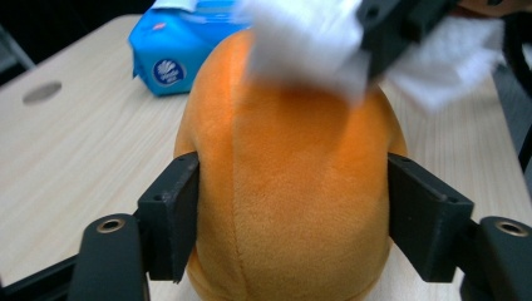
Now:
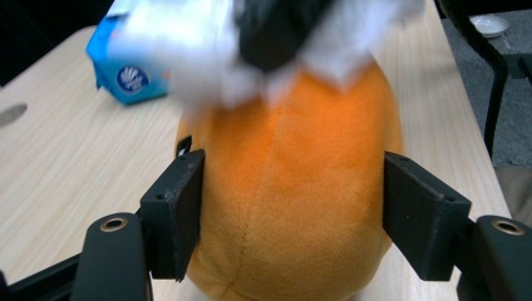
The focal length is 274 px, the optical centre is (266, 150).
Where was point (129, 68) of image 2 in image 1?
[168, 61]
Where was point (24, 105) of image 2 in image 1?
[58, 84]
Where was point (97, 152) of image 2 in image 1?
[125, 139]
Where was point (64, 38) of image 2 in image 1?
[98, 23]
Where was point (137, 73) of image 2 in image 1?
[174, 67]
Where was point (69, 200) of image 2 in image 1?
[94, 182]
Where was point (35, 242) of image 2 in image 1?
[58, 220]
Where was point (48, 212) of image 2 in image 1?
[72, 192]
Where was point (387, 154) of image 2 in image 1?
on the gripper
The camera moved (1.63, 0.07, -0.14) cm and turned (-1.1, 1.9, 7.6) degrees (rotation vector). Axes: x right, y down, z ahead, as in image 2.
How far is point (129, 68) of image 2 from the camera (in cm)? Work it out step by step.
Match in image 1: (168, 61)
Lens distortion: small
Corrected for the turn = (168, 61) rotated by (1.1, -1.9, -7.6) degrees = (145, 69)
Disparity in x = 145 - 129 = 16 px
Pixels from centre = 145 - 266 = -121 px
Depth = (focal length · move right - pixels from centre · move ahead) / disparity = (274 · 1.63 - (-121) · (-0.14)) / 16 = (446.62 - 16.94) / 16 = 429.68 / 16 = 26.9 cm
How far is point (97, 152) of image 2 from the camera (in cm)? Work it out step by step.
Match in image 1: (125, 139)
Lens distortion: small
Corrected for the turn = (125, 139) rotated by (1.1, -1.9, -7.6) degrees = (113, 153)
Disparity in x = 113 - 97 = 16 px
Pixels from centre = 113 - 266 = -153 px
Depth = (focal length · move right - pixels from centre · move ahead) / disparity = (274 · 1.63 - (-153) · (-0.14)) / 16 = (446.62 - 21.42) / 16 = 425.2 / 16 = 26.6 cm
